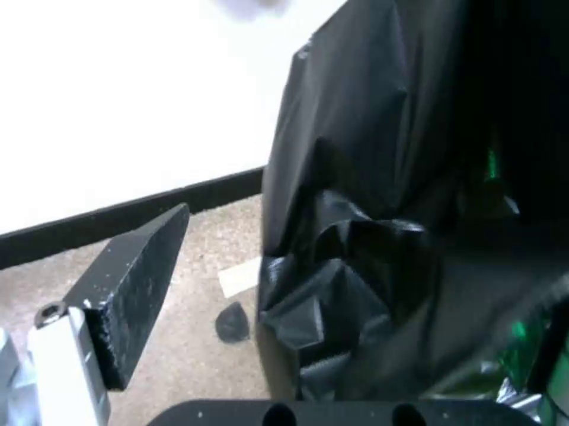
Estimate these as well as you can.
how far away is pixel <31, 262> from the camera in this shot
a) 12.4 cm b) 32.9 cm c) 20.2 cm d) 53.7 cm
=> d
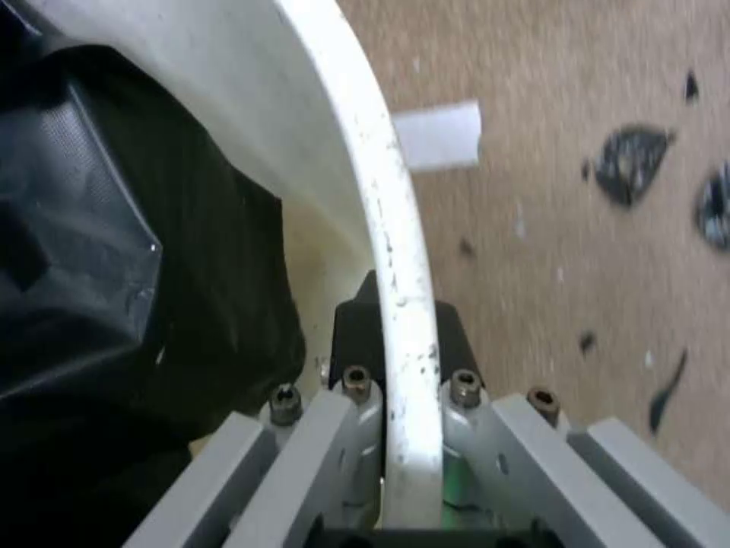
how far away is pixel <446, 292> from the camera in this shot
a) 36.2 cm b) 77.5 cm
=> a
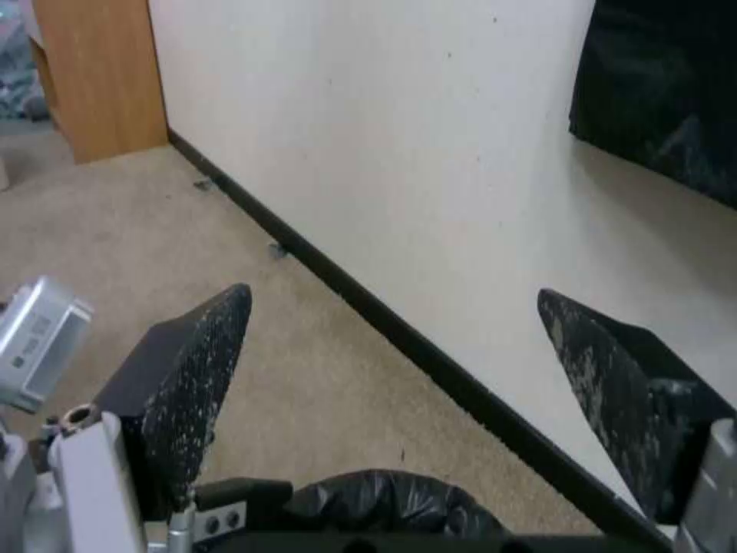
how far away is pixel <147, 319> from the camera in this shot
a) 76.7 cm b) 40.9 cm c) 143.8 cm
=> a
